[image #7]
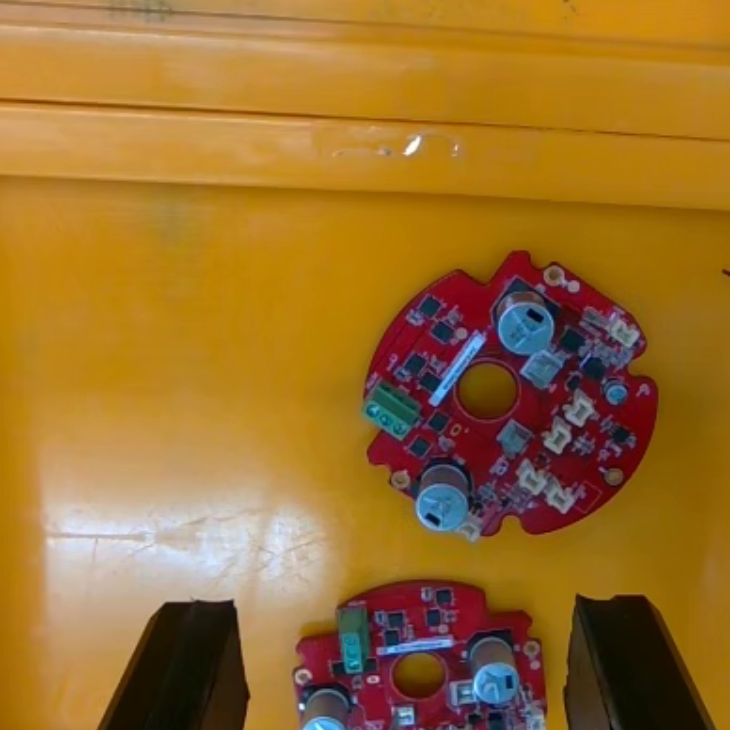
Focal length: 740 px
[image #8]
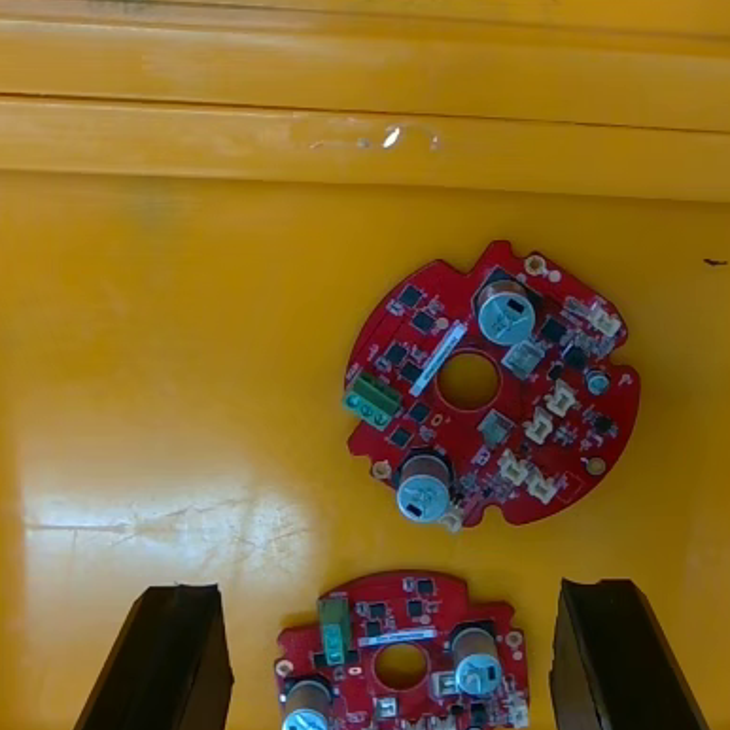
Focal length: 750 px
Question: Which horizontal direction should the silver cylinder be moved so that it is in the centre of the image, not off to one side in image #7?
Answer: Left

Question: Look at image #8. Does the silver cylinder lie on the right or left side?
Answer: Right

